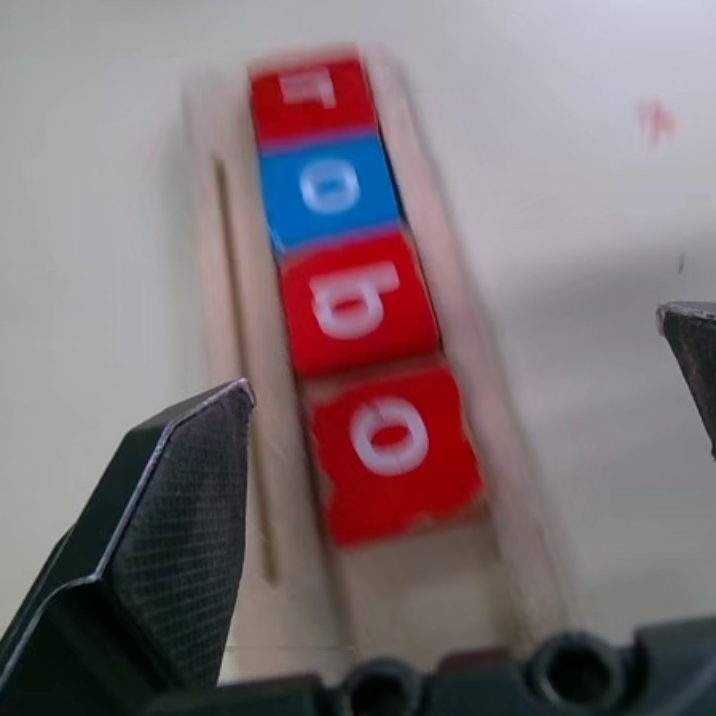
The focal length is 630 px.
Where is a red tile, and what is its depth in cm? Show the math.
Position in the image: (393, 448)
Endpoints: (377, 378), (410, 529)
Apparent size = √((410 - 377)² + (529 - 378)²) = 155 px
Physical size ≈ 2.9 cm
Distance from the camera = focal length · physical size / apparent size = 630 · 2.9 / 155 = 11.8 cm
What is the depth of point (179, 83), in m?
0.172
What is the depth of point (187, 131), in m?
0.162
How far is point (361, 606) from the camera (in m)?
0.112
